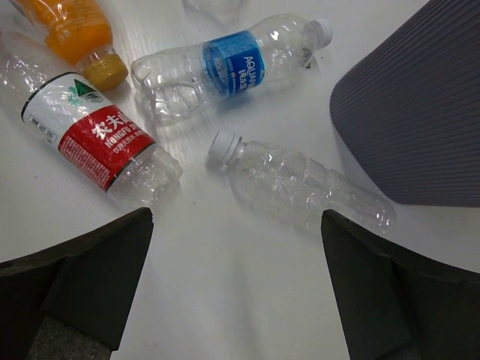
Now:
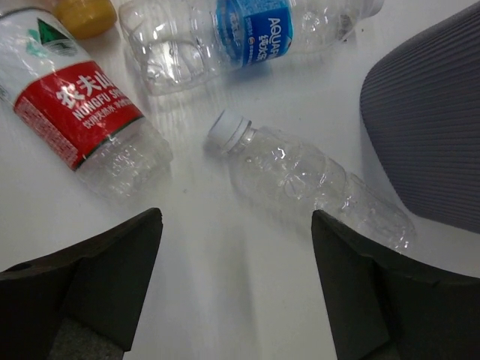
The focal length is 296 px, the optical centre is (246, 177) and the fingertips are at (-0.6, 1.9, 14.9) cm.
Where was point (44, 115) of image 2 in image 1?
[83, 147]
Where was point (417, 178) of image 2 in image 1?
[388, 167]
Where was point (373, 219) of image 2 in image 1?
[354, 203]
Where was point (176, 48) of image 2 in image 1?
[176, 88]
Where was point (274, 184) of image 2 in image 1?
[269, 190]
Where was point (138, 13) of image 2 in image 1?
[146, 66]
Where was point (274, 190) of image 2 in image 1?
[269, 195]
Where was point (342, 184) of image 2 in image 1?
[323, 176]
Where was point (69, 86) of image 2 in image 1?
[100, 124]
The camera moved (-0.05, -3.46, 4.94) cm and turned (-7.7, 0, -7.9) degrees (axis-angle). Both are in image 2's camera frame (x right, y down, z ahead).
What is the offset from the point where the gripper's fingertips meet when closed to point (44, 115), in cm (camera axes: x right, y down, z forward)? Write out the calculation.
In image 1: (83, 147)
Lens distortion: small
Corrected for the turn = (83, 147) rotated by (7.7, 0, 7.9) degrees = (87, 83)
Disparity in x = 87 - 44 = 43 px
Pixels from centre = 87 - 246 = -159 px
Depth = (focal length * move right - pixels from centre * move ahead) / disparity = (296 * (-0.05) - (-159) * 4.94) / 43 = (-14.8 - (-785.46)) / 43 = 770.66 / 43 = 17.9 cm
Right of the camera: about -12.4 cm
Down from the camera: about -3.9 cm
From the fingertips = (right, down, depth) - fingertips = (-12.4, -3.9, 17.9) - (-0.6, 1.9, 14.9) = (-11.8, -5.8, 3.0) cm
Would the fingertips close on that exact spot? no
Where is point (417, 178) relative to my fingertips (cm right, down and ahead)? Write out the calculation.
In image 1: (388, 167)
Lens distortion: small
Corrected for the turn = (388, 167) rotated by (7.7, 0, 7.9) degrees = (392, 147)
Disparity in y = 147 - 178 = -31 px
Pixels from centre = 147 - 177 = -30 px
Depth = (focal length * move down - pixels from centre * move ahead) / disparity = (296 * (-3.46) - (-30) * 4.94) / (-31) = (-1024.16 - (-148.2)) / (-31) = -875.96 / (-31) = 28.3 cm
Right of the camera: about 16.5 cm
Down from the camera: about 0.1 cm
From the fingertips = (right, down, depth) - fingertips = (16.5, 0.1, 28.3) - (-0.6, 1.9, 14.9) = (17.1, -1.8, 13.4) cm
Would the fingertips close on that exact spot? no
